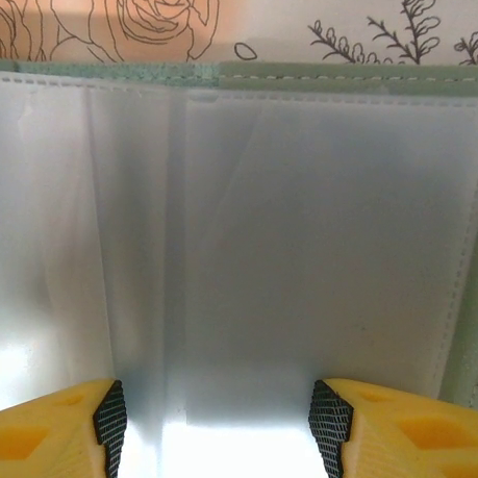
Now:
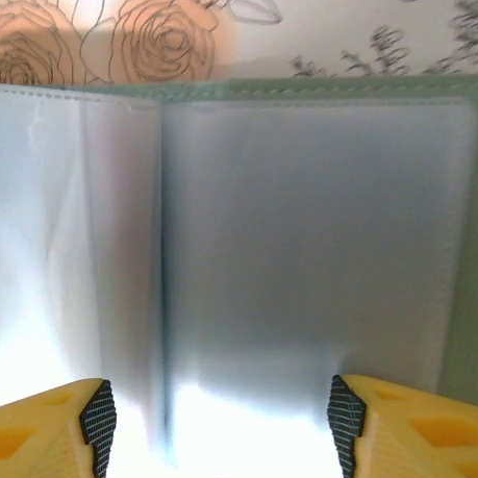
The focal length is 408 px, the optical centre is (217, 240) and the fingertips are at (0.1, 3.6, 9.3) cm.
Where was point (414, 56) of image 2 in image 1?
[446, 27]
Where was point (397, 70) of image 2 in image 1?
[426, 42]
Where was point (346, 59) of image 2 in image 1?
[372, 26]
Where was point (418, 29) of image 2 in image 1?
out of view
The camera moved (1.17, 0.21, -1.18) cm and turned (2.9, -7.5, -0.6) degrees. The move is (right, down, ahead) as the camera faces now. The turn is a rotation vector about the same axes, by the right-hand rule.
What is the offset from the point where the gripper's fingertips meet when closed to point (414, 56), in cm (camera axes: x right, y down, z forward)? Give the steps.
Match in image 1: (446, 27)
Lens distortion: small
With the camera's turn undone = (446, 27) rotated by (-2.9, 7.5, 0.6) degrees = (517, 38)
Parallax in x = 517 - 414 = 103 px
Pixels from centre = 517 - 217 = 300 px
Depth = (focal length * move right - pixels from centre * move ahead) / parallax = (408 * 1.17 - 300 * (-1.18)) / 103 = (477.36 - (-354)) / 103 = 831.36 / 103 = 8.1 cm
Right of the camera = (x - centre x) * depth / focal length = (414 - 217) * 8.1 / 408 = 3.9 cm
Down from the camera = (y - centre y) * depth / focal length = (56 - 240) * 8.1 / 408 = -3.7 cm
From the fingertips = (right, down, depth) - fingertips = (3.9, -3.7, 8.1) - (0.1, 3.6, 9.3) = (3.8, -7.3, -1.2) cm
Between the fingers? no
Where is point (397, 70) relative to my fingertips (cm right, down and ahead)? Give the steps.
Match in image 1: (426, 42)
Lens distortion: small
With the camera's turn undone = (426, 42) rotated by (-2.9, 7.5, 0.6) degrees = (495, 55)
Parallax in x = 495 - 397 = 98 px
Pixels from centre = 495 - 217 = 278 px
Depth = (focal length * move right - pixels from centre * move ahead) / parallax = (408 * 1.17 - 278 * (-1.18)) / 98 = (477.36 - (-328.04)) / 98 = 805.4 / 98 = 8.2 cm
Right of the camera = (x - centre x) * depth / focal length = (397 - 217) * 8.2 / 408 = 3.6 cm
Down from the camera = (y - centre y) * depth / focal length = (70 - 240) * 8.2 / 408 = -3.4 cm
From the fingertips = (right, down, depth) - fingertips = (3.6, -3.4, 8.2) - (0.1, 3.6, 9.3) = (3.5, -7.0, -1.1) cm
Between the fingers? no
